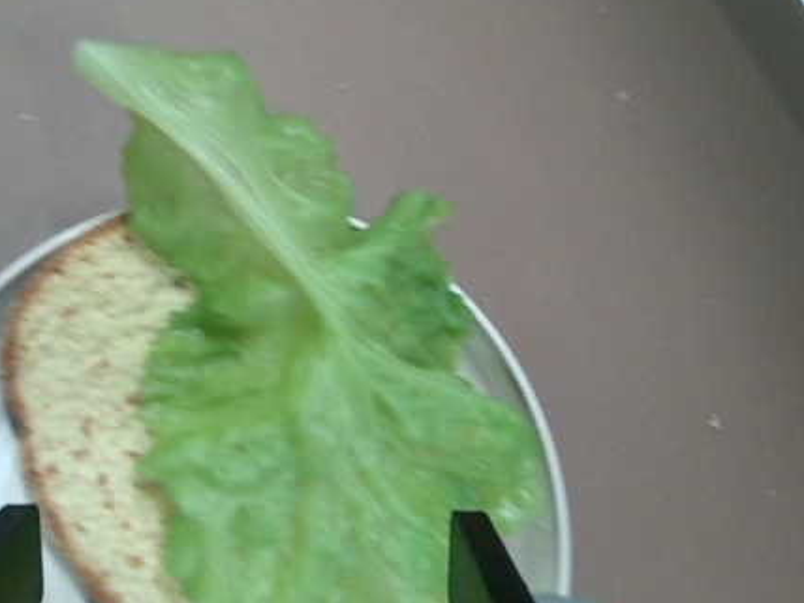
The vertical direction in the picture that takes the brown bread slice to the green lettuce leaf is down.
Best lateral move for the gripper to line up with the green lettuce leaf: right.
Relative to the brown bread slice, the gripper is on the right.
